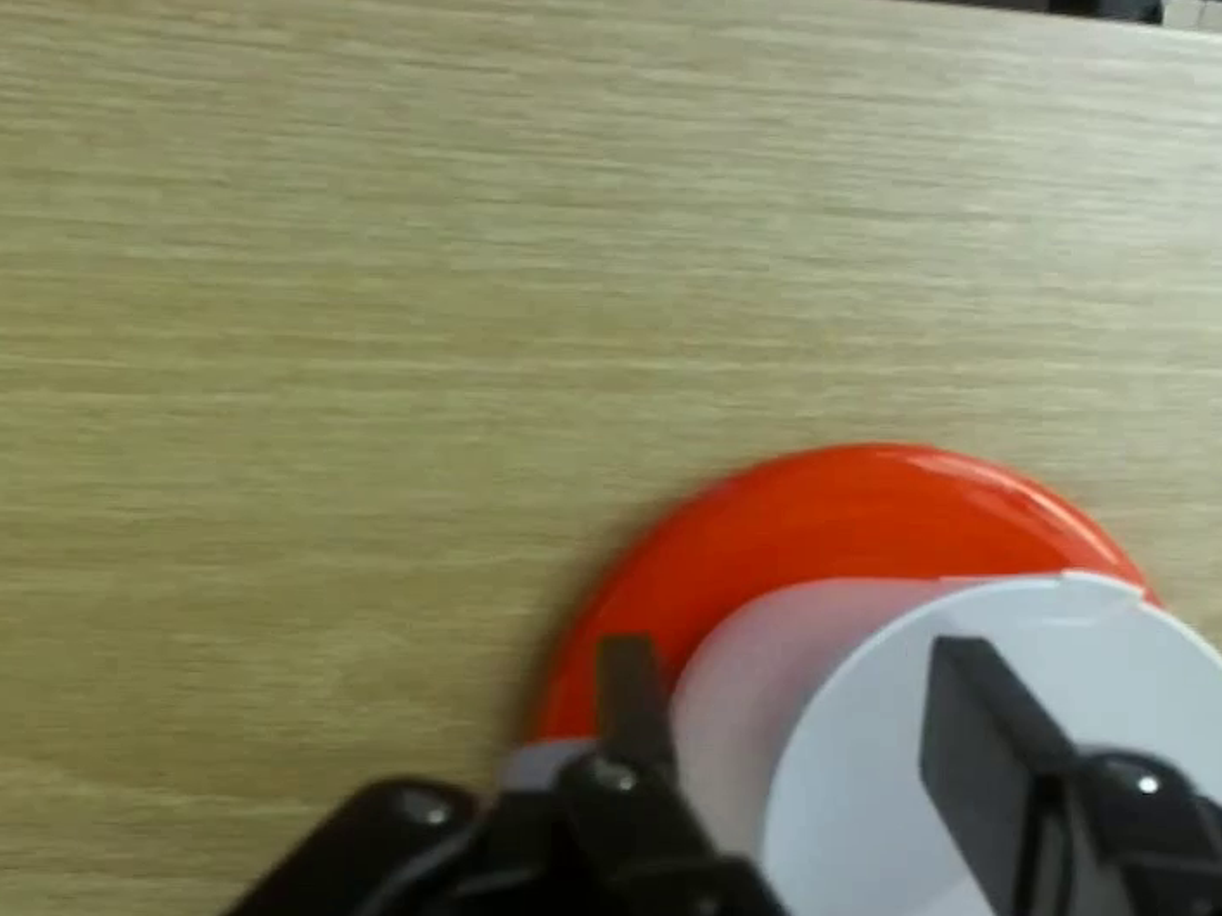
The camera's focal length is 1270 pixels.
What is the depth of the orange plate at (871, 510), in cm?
25.2
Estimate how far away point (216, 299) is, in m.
0.24
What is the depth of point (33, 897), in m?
0.23
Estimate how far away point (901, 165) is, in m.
0.25
